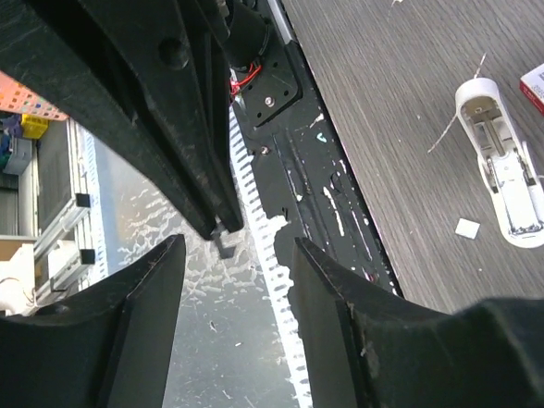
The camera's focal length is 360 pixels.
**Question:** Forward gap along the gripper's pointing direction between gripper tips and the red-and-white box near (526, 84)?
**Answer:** 0.122 m

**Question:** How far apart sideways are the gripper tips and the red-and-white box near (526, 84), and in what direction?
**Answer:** Right: 0.184 m

